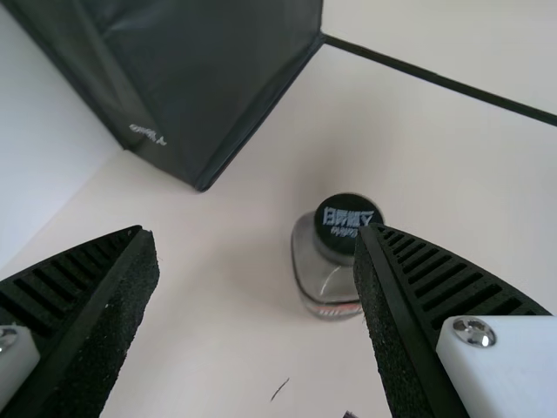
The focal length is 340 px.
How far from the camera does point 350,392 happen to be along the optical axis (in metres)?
0.292

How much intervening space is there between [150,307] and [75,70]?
231 millimetres

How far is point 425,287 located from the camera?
0.286 feet

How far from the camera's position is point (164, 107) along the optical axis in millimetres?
287

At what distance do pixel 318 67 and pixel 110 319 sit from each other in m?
0.443

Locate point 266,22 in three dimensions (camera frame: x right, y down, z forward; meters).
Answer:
(-0.012, -0.186, 0.346)

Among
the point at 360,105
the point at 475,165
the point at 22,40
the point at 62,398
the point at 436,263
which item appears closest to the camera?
the point at 62,398

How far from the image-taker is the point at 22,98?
306 mm

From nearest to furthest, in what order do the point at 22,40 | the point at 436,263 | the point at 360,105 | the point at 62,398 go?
the point at 62,398, the point at 436,263, the point at 22,40, the point at 360,105

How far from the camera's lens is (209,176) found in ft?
1.276

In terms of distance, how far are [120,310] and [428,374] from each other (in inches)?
3.01

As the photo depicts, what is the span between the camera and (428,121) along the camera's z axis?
408 millimetres

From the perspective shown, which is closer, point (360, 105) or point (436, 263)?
point (436, 263)

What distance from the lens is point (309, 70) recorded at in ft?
1.504

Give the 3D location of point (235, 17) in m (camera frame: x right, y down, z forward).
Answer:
(-0.039, -0.166, 0.301)

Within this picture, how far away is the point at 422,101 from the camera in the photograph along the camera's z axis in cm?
42.1

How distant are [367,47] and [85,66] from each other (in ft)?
1.173

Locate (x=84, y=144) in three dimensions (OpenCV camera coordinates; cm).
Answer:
(-22.0, -6.7, 38.2)

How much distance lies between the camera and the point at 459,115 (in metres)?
0.408

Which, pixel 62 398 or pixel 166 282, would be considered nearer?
pixel 62 398

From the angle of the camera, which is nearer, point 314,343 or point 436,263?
point 436,263

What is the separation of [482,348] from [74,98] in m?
0.400

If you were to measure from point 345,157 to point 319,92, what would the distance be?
10.3 centimetres
